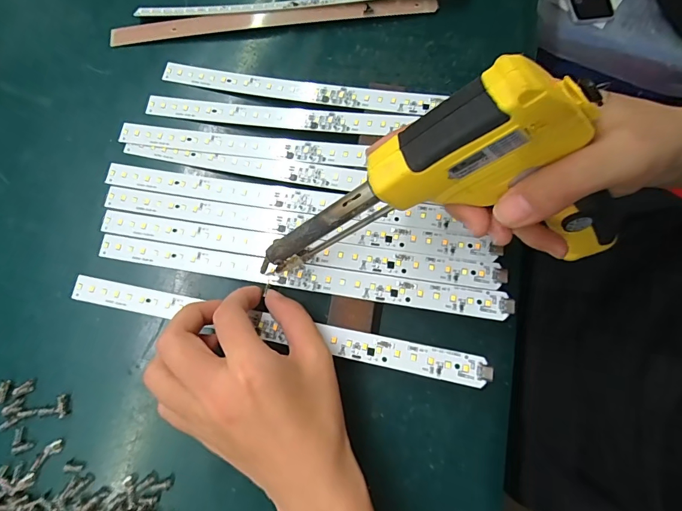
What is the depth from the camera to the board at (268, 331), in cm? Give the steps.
Opposite edges: (73, 284), (492, 375)
Real size across the line of sight ≈ 28.6 cm
Size in pixels = √((492 - 73)² + (375 - 284)²) = 429 px
Focal length ≈ 400 px
Distance = focal length × real size / size in pixels = 400 × 28.6 / 429 = 26.7 cm
